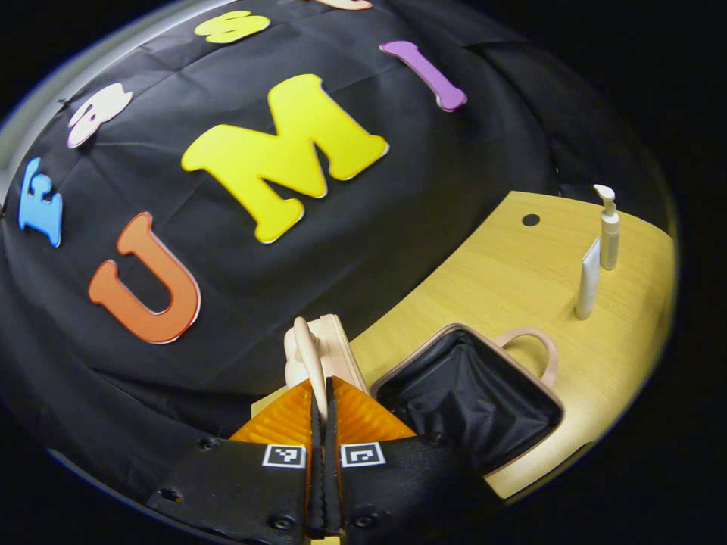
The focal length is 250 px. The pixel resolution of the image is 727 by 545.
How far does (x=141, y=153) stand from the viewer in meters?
0.277

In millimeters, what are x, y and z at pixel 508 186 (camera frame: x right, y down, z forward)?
(483, -310, 640)

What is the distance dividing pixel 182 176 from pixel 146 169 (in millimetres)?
100

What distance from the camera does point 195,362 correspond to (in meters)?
0.448

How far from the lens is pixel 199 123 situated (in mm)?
305

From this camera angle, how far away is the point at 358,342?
57.8cm

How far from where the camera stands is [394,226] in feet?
1.720

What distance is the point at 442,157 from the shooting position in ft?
1.661

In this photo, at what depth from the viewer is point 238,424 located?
0.557m

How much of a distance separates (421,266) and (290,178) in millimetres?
383

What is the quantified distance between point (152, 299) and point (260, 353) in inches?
11.68

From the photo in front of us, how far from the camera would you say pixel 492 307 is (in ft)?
1.437

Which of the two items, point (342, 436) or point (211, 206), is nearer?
point (342, 436)

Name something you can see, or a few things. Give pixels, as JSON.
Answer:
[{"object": "white tube", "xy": [588, 280]}, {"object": "white pump bottle", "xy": [609, 227]}]

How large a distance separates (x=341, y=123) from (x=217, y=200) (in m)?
0.301

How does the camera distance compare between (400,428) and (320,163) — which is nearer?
(400,428)

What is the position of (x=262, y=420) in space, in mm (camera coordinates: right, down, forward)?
(-39, 71, 77)
